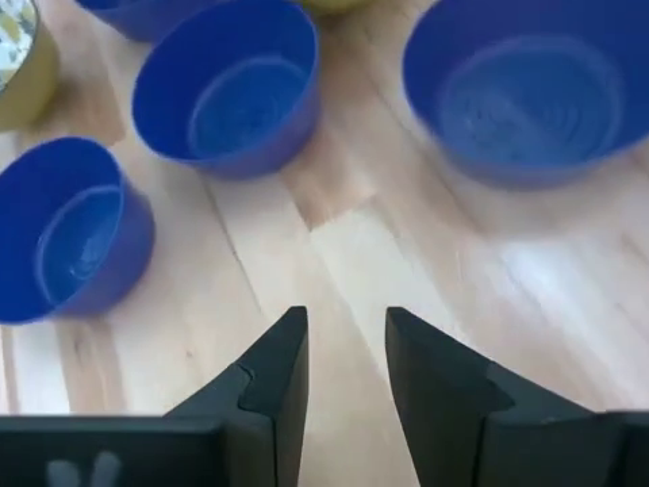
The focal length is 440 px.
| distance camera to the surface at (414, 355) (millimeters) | 84 |
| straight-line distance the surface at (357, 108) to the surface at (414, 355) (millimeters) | 213 |
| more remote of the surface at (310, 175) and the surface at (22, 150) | surface at (22, 150) |
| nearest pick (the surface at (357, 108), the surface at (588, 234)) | surface at (588, 234) |
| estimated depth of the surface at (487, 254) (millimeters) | 220 |
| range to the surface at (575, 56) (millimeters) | 241 |
